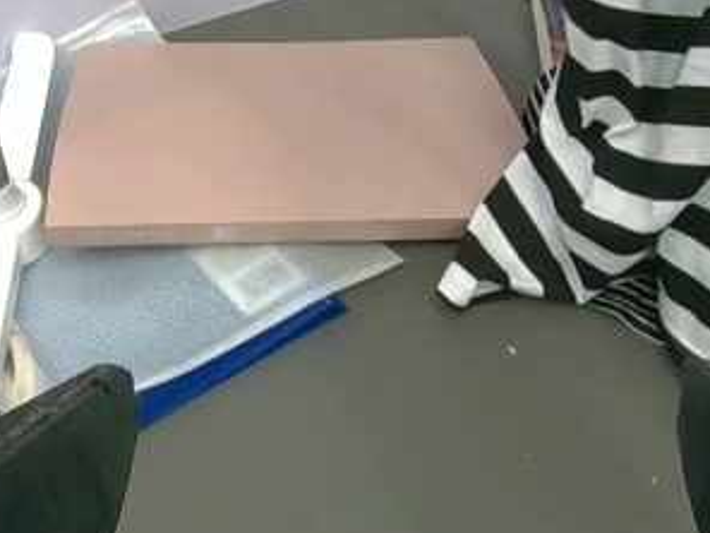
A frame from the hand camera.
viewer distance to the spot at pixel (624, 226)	19.3 inches
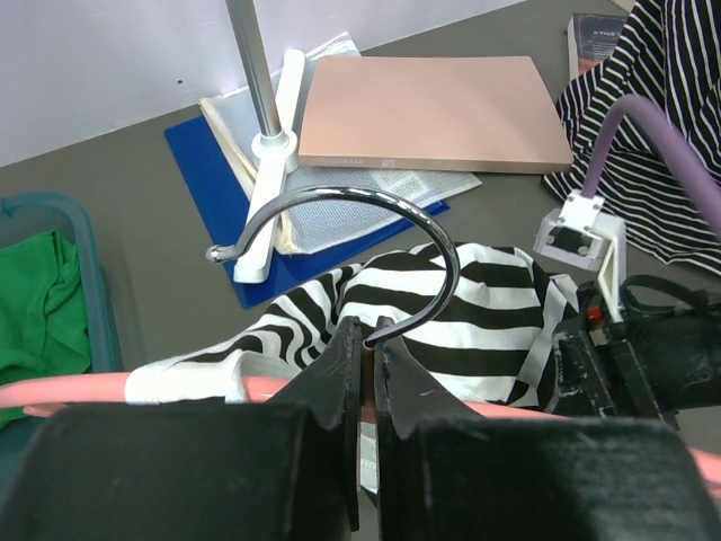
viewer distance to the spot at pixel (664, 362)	9.3 inches
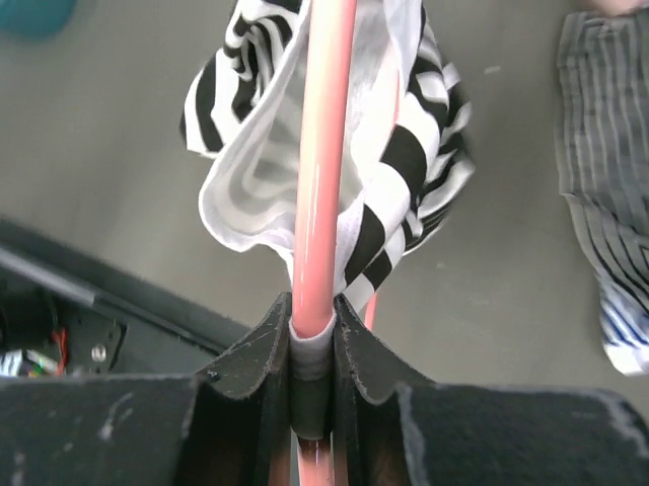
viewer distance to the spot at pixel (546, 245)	13.4 inches
